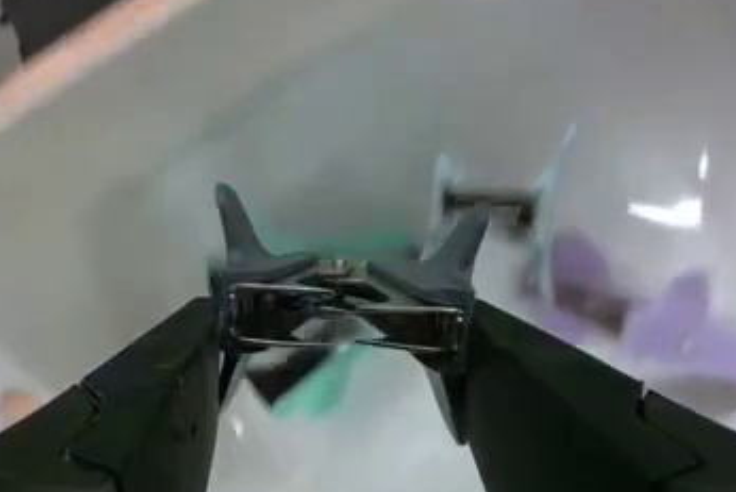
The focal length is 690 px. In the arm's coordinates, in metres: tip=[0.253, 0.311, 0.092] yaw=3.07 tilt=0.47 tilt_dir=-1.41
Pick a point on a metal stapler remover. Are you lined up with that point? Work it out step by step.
Metal stapler remover: at (332, 297)
Spot straight below the gripper: (338, 343)
Offset right in the picture ~ 0.000 m
Offset up in the picture ~ 0.007 m
Picture right, in the arm's axes = (cos(yaw), sin(yaw)) = (cos(3.07), sin(3.07)) = (-0.997, 0.072)
Picture up, in the arm's axes = (-sin(yaw), cos(yaw)) = (-0.072, -0.997)
Move = offset right * picture right + offset up * picture up = 0.000 * (-0.997, 0.072) + 0.007 * (-0.072, -0.997) = (-0.001, -0.007) m
Goal = tip + move = (0.253, 0.311) + (-0.001, -0.007) = (0.252, 0.304) m
Distance to move = sqrt((-0.001)**2 + (-0.007)**2) = 0.007 m
Lined up (within 0.02 m)? 0.007 < 0.02, so yes
